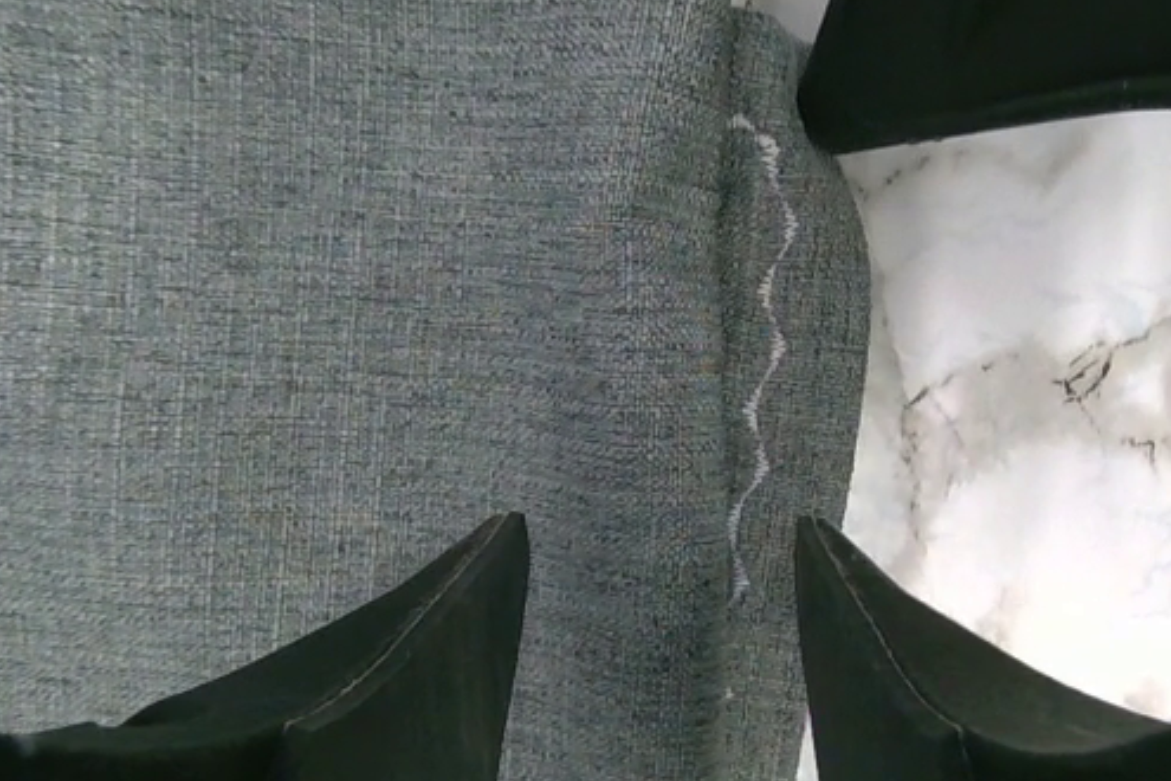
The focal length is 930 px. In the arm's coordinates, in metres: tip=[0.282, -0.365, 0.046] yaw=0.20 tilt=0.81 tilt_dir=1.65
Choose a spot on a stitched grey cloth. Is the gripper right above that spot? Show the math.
Stitched grey cloth: pixel (386, 199)
Spot straight below the gripper: (654, 527)
Gap right in the image ~ -0.046 m
Gap up in the image ~ 0.056 m
Image right, in the arm's axes = (cos(yaw), sin(yaw)) = (cos(0.20), sin(0.20)) = (0.980, 0.199)
Image up, in the arm's axes = (-sin(yaw), cos(yaw)) = (-0.199, 0.980)
Move = gap right * image right + gap up * image up = -0.046 * (0.980, 0.199) + 0.056 * (-0.199, 0.980) = (-0.056, 0.046) m
New position = tip + move = (0.282, -0.365) + (-0.056, 0.046) = (0.226, -0.319) m
Distance to move = sqrt((-0.056)**2 + 0.046**2) = 0.072 m
Lined up (within 0.02 m)? 0.072 >= 0.02, so no
